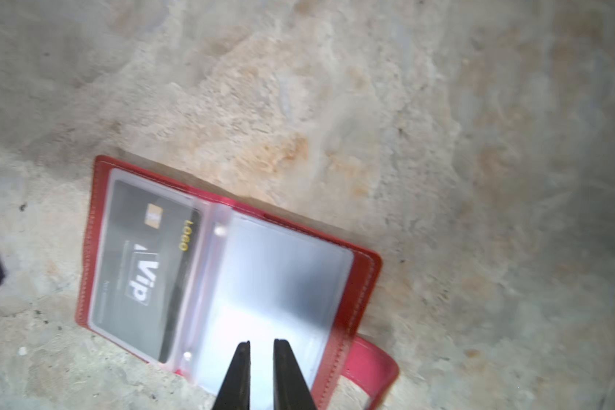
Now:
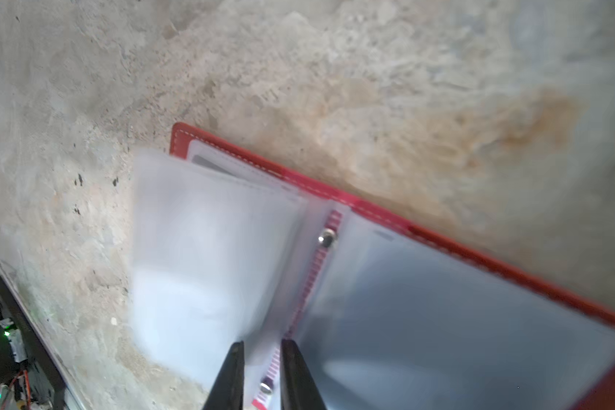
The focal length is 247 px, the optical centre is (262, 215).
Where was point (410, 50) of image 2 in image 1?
[239, 110]
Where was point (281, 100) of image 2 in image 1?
[170, 136]
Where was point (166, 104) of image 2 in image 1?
[77, 137]
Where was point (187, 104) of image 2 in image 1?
[97, 138]
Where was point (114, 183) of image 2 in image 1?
[21, 208]
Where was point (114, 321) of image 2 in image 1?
[23, 351]
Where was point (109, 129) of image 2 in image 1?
[15, 158]
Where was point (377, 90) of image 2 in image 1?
[226, 131]
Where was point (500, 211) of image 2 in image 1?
[290, 194]
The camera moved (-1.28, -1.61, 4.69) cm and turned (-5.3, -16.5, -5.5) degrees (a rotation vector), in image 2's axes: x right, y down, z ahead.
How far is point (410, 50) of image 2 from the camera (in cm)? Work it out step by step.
Same point in image 1: (239, 110)
Lens distortion: small, but non-square pixels can throw off triangulation
Depth by eye ≈ 6.8 cm
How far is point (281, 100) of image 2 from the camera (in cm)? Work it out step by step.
Same point in image 1: (170, 136)
Lens distortion: small, but non-square pixels can throw off triangulation
Depth by eye ≈ 9.1 cm
